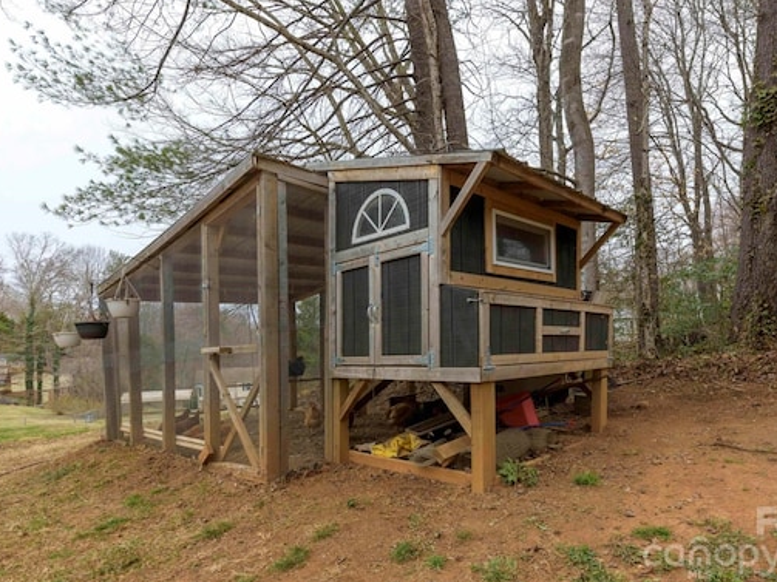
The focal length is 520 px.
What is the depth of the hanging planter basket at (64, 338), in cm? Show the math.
Endpoints: (53, 340), (81, 340)
Real span ~ 34.1 cm
Span in the image = 81 - 53 = 28 px
Distance = focal length * real span / span in the image = 520 * 34.1 / 28 = 633.3 cm
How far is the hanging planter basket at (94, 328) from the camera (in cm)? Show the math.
Endpoints: (75, 330), (109, 329)
Real span ~ 39.7 cm
Span in the image = sqrt((109 - 75)**2 + (330 - 329)**2) = 34 px
Distance = focal length * real span / span in the image = 520 * 39.7 / 34 = 607.2 cm
